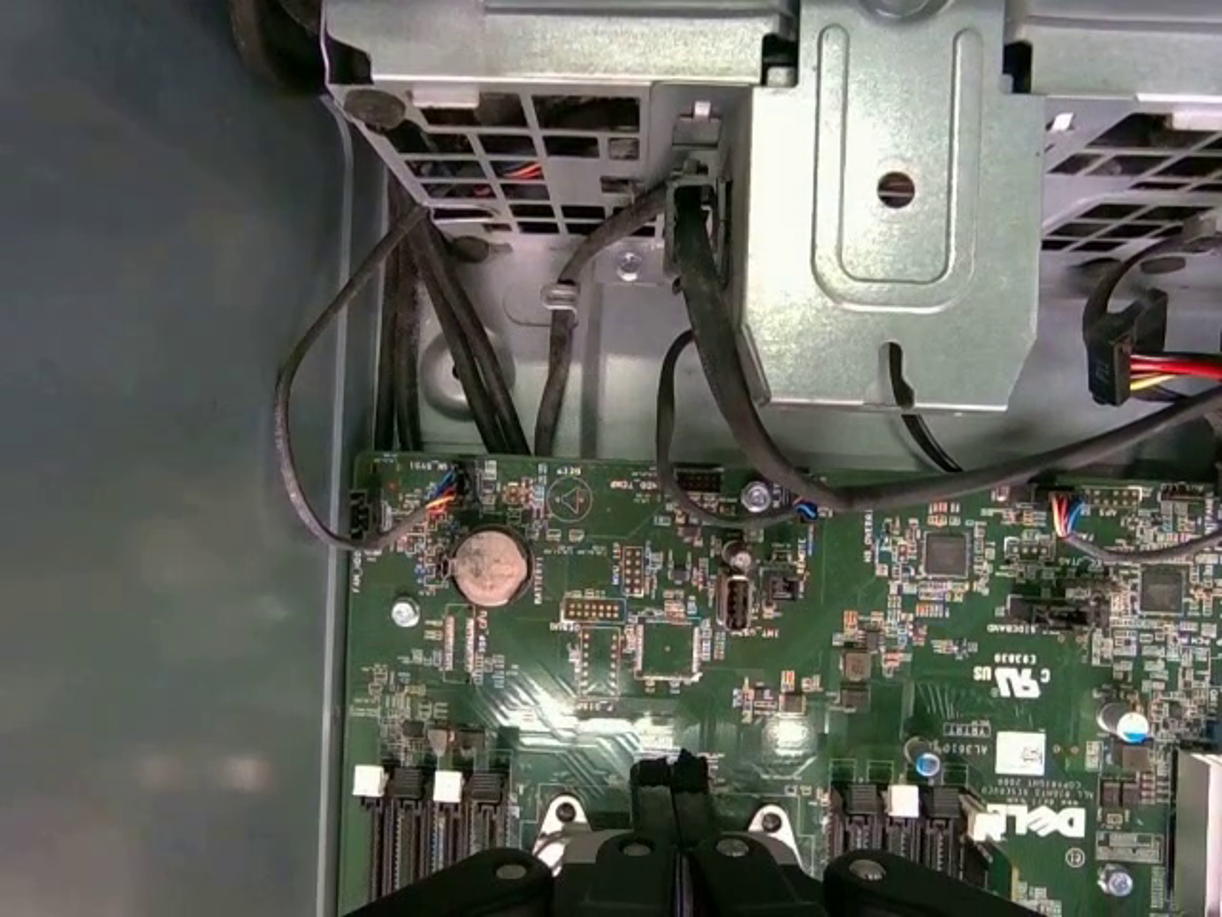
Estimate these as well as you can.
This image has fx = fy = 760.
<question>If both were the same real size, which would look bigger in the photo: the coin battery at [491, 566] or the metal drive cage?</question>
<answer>the metal drive cage</answer>
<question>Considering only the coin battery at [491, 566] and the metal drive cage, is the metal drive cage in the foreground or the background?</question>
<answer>the foreground</answer>
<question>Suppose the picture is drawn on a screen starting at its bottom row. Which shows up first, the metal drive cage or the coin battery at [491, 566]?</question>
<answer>the coin battery</answer>
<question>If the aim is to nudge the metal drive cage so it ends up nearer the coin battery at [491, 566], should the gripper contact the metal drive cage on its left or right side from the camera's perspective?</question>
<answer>right</answer>
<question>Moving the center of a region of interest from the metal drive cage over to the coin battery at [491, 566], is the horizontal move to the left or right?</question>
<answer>left</answer>
